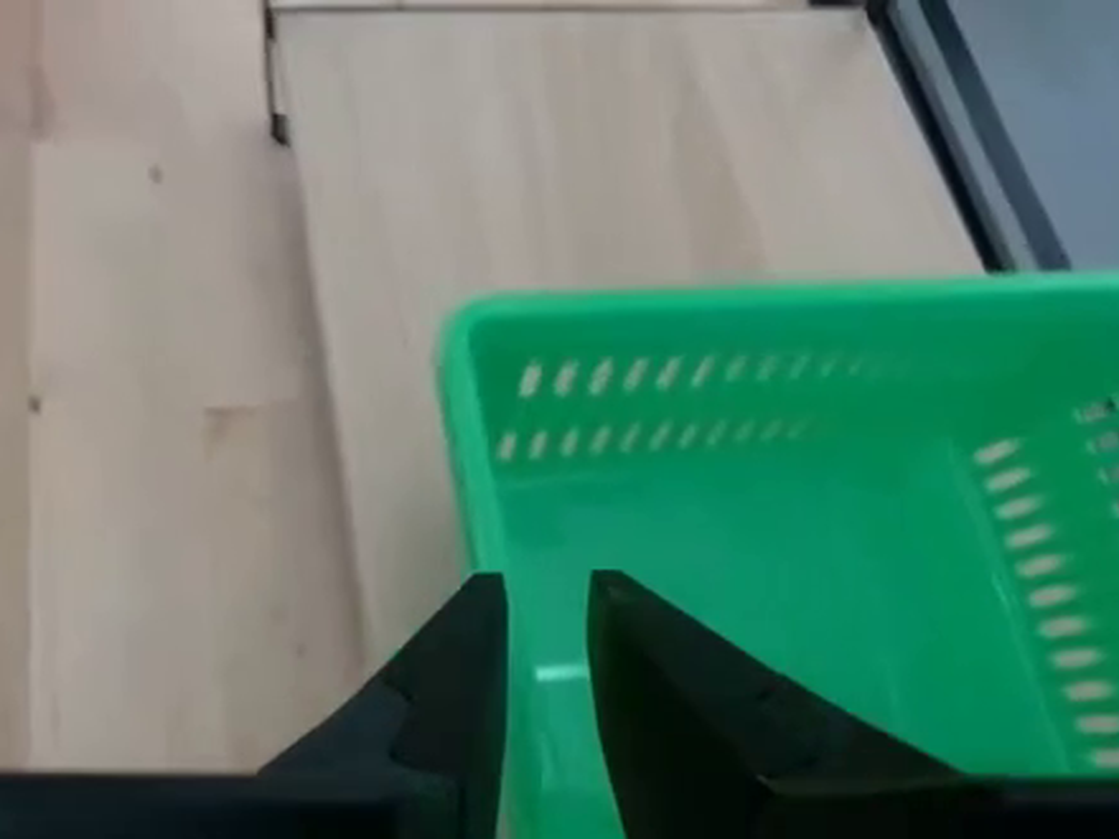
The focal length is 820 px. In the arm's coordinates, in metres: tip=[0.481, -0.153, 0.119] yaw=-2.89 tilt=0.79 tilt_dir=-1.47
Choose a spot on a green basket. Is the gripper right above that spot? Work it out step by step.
Green basket: at (843, 532)
Where the gripper would land: (440, 711)
Gap right in the image ≈ 0.088 m
Gap up in the image ≈ 0.035 m
Image right, in the arm's axes = (cos(yaw), sin(yaw)) = (cos(-2.89), sin(-2.89)) = (-0.969, -0.249)
Image up, in the arm's axes = (-sin(yaw), cos(yaw)) = (0.249, -0.969)
Move = gap right · image right + gap up · image up = 0.088 · (-0.969, -0.249) + 0.035 · (0.249, -0.969) = (-0.077, -0.056) m
New position = tip + move = (0.481, -0.153) + (-0.077, -0.056) = (0.404, -0.209) m
Length of the move = √((-0.077)² + (-0.056)²) = 0.095 m
Lined up (within 0.02 m)? 0.095 ≥ 0.02, so no
